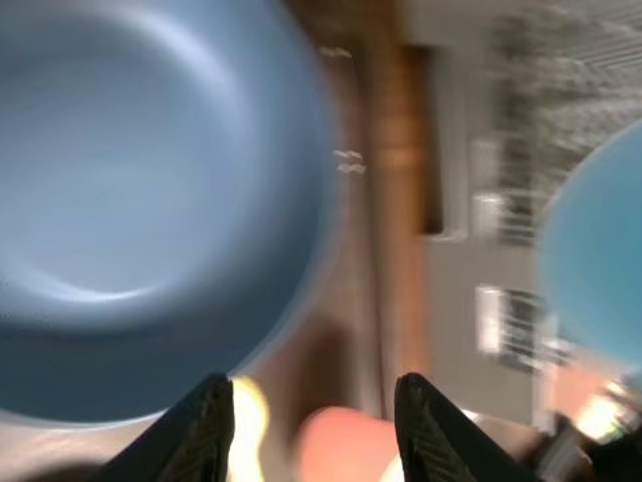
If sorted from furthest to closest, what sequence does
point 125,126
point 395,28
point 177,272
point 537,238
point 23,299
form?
point 395,28, point 537,238, point 177,272, point 125,126, point 23,299

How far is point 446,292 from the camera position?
36.2 cm

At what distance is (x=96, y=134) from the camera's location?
202mm

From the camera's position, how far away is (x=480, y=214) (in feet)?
1.076

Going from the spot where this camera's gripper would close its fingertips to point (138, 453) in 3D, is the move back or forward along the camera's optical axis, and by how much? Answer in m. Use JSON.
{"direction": "back", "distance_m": 0.036}

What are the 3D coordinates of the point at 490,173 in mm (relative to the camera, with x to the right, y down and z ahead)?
(123, -49, 319)

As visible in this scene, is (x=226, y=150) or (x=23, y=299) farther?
(x=226, y=150)

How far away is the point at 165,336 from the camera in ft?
0.712

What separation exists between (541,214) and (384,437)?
0.588 ft

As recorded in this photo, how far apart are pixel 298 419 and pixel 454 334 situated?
0.496 feet

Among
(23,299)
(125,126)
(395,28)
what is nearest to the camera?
(23,299)

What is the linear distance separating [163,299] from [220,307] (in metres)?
0.030

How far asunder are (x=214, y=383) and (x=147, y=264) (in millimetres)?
155

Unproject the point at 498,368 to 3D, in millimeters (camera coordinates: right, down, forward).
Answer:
(139, 100, 342)

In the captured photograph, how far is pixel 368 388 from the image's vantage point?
1.109 ft

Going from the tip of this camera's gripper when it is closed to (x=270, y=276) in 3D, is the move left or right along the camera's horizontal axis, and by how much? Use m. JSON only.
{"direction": "left", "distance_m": 0.025}

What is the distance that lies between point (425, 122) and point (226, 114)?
0.185m

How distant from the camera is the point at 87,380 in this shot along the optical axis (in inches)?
7.10

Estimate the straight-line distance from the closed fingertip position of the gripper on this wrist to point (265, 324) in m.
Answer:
0.130

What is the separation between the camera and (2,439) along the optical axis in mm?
186

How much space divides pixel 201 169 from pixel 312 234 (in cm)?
7.1

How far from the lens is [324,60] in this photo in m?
0.285

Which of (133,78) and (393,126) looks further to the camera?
(393,126)

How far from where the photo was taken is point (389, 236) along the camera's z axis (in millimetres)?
339

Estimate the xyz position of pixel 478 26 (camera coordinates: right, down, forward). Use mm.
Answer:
(109, -149, 302)

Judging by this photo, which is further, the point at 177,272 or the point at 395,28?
the point at 395,28

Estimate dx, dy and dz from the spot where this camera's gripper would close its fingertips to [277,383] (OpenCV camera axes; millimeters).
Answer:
(-26, 59, 186)
